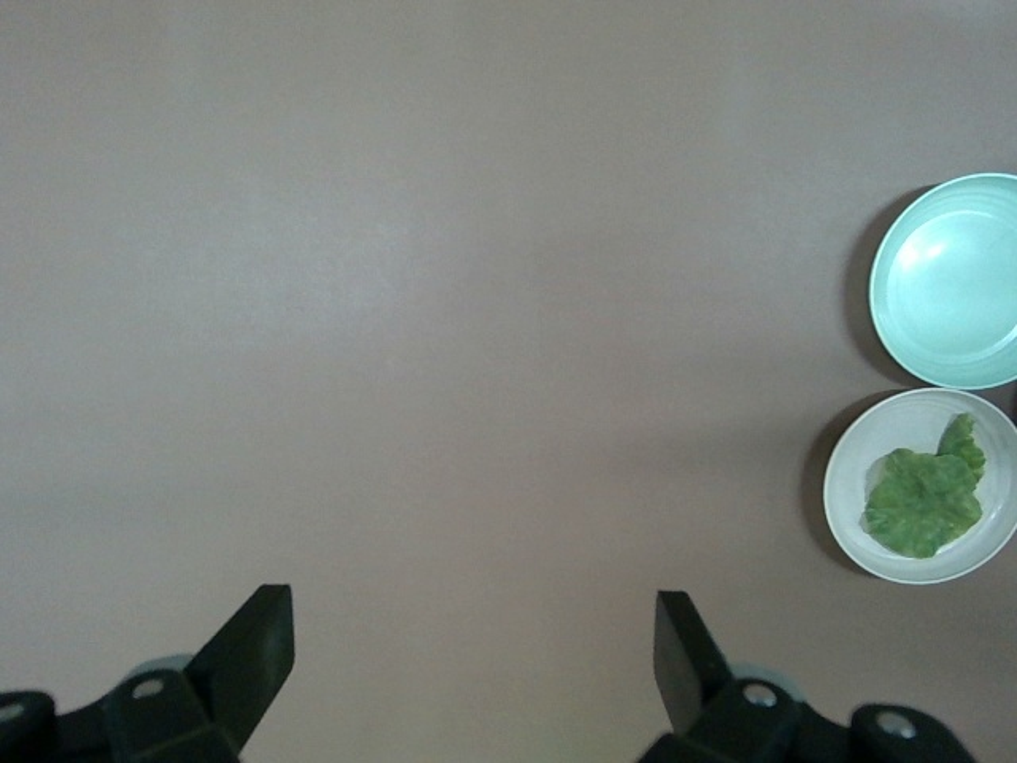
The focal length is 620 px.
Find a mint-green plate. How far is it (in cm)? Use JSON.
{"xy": [944, 269], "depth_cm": 58.1}
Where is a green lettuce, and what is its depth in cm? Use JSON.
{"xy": [924, 504], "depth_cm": 60.4}
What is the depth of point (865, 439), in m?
0.60
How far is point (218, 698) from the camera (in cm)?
11.6
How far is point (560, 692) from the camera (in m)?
0.66
